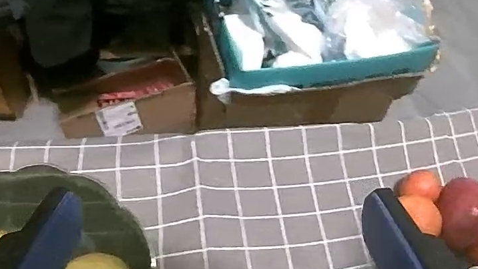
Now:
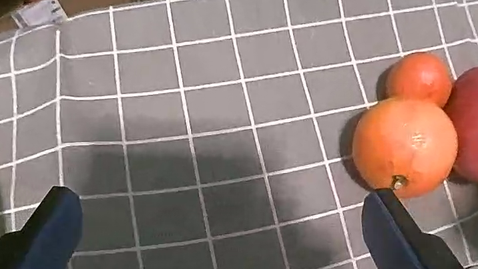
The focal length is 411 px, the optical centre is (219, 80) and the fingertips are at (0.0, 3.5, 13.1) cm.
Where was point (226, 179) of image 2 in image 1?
[302, 242]
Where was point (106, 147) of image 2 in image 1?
[229, 219]
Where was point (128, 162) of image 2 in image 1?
[244, 230]
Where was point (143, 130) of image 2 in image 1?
[251, 211]
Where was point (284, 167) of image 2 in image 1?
[337, 237]
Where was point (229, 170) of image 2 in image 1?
[304, 238]
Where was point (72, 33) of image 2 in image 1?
[202, 144]
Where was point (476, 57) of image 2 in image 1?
[459, 172]
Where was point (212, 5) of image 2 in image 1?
[294, 134]
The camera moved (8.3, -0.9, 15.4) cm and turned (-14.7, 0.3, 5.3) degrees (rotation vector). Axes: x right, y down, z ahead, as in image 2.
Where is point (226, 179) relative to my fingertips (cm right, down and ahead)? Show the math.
Same point in image 1: (302, 242)
Lens distortion: too large to triangulate
Estimated depth ≈ 24.2 cm
Right of the camera = (x − centre x) × depth ÷ focal length = (226 − 219) × 24.2 ÷ 411 = 0.4 cm
Down from the camera = (y − centre y) × depth ÷ focal length = (179 − 80) × 24.2 ÷ 411 = 5.8 cm
From the fingertips = (right, down, depth) − fingertips = (0.4, 5.8, 24.2) − (0.0, 3.5, 13.1) = (0.4, 2.3, 11.1) cm
Would the fingertips close on that exact spot? no
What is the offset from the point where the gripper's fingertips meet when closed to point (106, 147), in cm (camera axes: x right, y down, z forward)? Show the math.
Same point in image 1: (229, 219)
Lens distortion: small
Corrected for the turn = (229, 219) rotated by (14.7, -0.3, -5.3) degrees = (234, 107)
Parallax in x = 234 − 106 = 128 px
Pixels from centre = 234 − 219 = 15 px
Depth = (focal length × move right − pixels from centre × move ahead) ÷ parallax = (411 × 8.3 − 15 × 15.4) ÷ 128 = (3411.3 − 231) ÷ 128 = 3180.3 ÷ 128 = 24.8 cm
Right of the camera ≈ -7.1 cm
Down from the camera ≈ 4.2 cm
From the fingertips = (right, down, depth) − fingertips = (-7.1, 4.2, 24.8) − (0.0, 3.5, 13.1) = (-7.1, 0.7, 11.7) cm
Would the fingertips close on that exact spot? no
